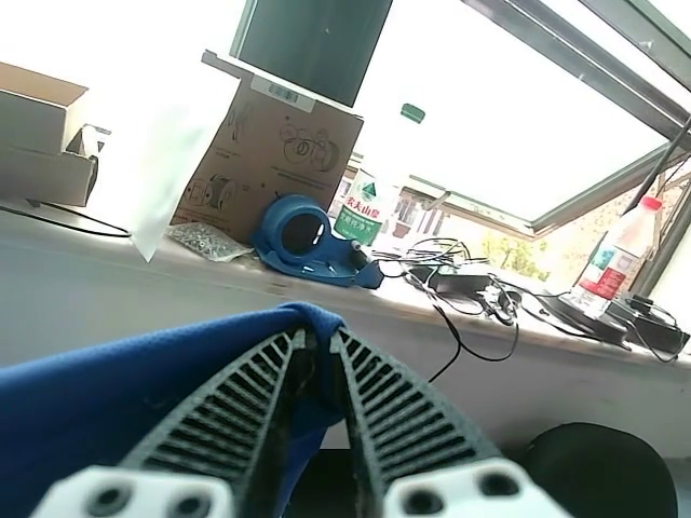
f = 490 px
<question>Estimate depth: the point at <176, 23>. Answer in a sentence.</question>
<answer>The camera is 64.2 centimetres from the point at <176, 23>.</answer>
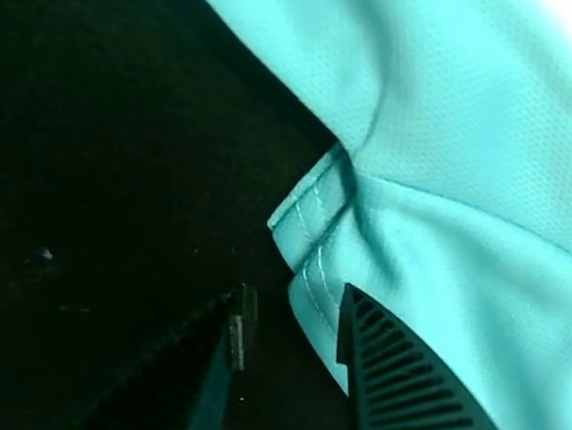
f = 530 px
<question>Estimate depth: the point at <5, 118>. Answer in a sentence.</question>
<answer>The camera is 13.6 centimetres from the point at <5, 118>.</answer>
